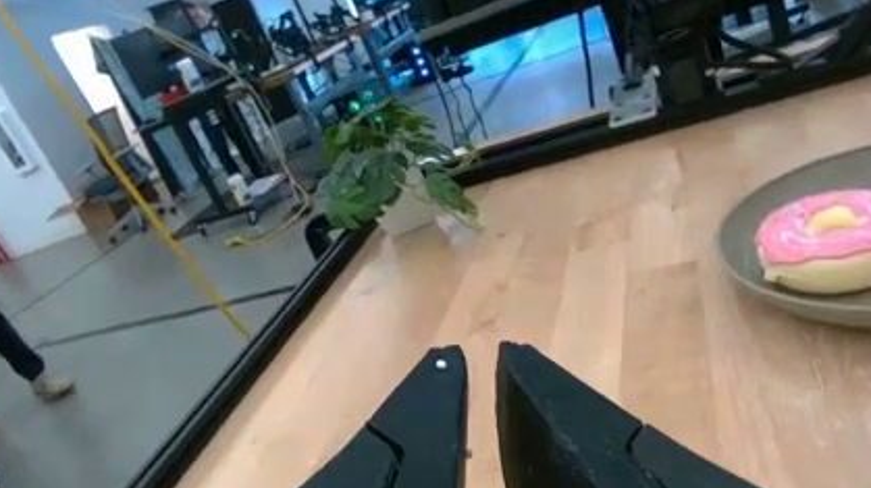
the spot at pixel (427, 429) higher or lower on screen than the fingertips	lower
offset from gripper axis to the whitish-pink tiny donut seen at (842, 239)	right: 22.7 centimeters, then down: 6.8 centimeters
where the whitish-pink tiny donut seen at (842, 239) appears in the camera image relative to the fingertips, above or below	above
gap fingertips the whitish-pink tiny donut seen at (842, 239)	34.5 centimeters
